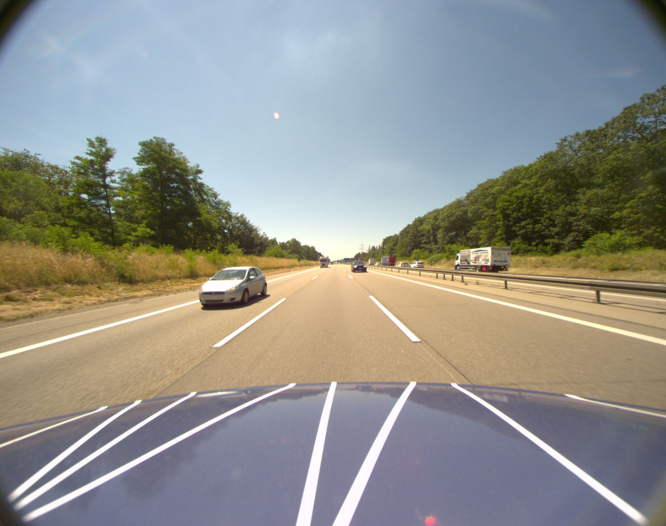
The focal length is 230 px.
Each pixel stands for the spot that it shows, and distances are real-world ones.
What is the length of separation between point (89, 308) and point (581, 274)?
4170cm

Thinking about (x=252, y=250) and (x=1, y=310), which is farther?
(x=252, y=250)

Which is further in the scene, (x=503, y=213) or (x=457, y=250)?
(x=457, y=250)

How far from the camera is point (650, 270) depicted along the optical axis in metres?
21.4

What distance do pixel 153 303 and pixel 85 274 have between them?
4.12m

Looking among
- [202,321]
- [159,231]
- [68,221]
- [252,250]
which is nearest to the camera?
[202,321]

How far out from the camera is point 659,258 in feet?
71.9

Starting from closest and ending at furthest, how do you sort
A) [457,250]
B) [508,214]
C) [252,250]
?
[508,214] < [457,250] < [252,250]

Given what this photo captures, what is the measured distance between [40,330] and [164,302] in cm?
466

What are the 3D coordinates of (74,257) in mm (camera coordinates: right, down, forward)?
(-13608, -412, 12243)

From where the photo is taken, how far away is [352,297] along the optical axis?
10.8 meters

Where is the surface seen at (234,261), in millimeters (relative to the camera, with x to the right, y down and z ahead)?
(-12517, -584, 29416)

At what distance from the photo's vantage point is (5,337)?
608 cm

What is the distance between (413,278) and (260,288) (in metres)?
14.0

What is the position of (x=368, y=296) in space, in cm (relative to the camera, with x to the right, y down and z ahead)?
(163, 145, 1101)

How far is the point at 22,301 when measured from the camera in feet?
28.7

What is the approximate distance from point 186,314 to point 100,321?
2510mm

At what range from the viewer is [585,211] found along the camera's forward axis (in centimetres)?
3683

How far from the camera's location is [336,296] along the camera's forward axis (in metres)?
11.3

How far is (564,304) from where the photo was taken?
310 inches

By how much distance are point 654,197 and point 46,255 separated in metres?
58.0

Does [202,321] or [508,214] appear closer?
[202,321]

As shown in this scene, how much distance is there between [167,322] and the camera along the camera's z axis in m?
7.10
